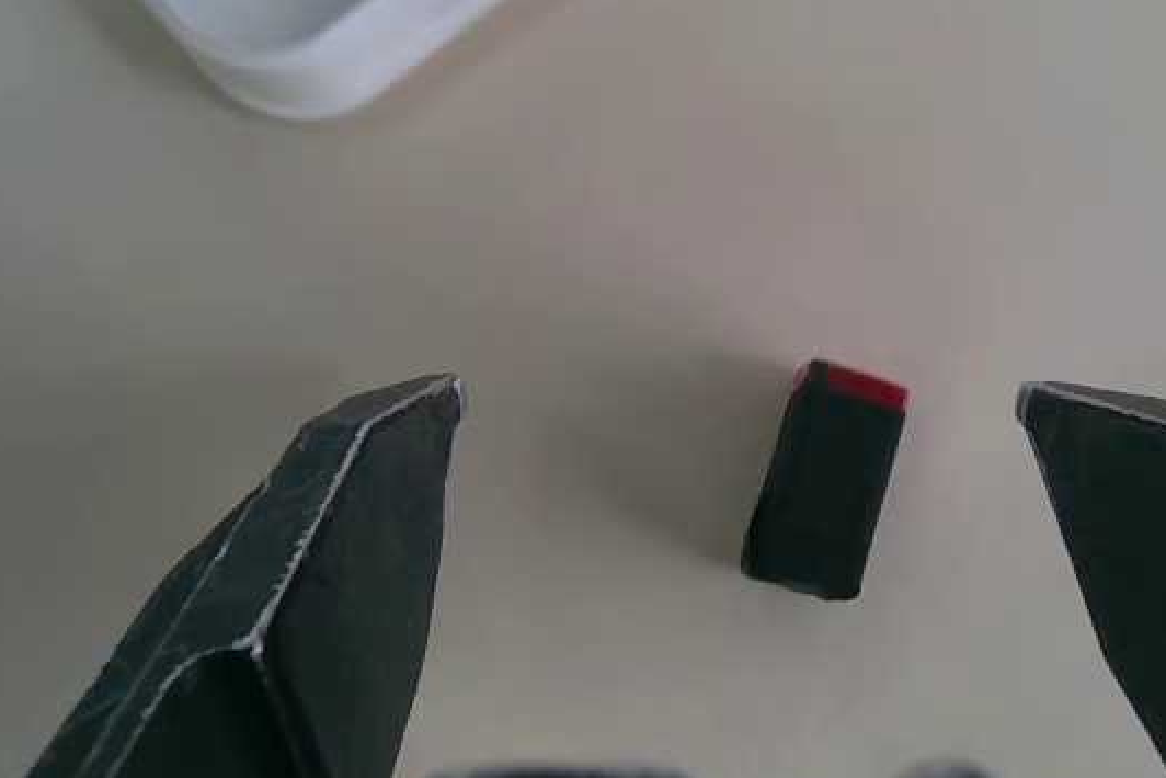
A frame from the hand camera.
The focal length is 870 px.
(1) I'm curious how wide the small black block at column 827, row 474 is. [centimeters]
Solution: 1.6 centimeters.
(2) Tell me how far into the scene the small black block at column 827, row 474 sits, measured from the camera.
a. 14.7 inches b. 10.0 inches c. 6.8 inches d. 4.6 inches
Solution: d
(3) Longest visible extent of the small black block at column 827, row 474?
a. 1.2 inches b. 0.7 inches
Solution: a
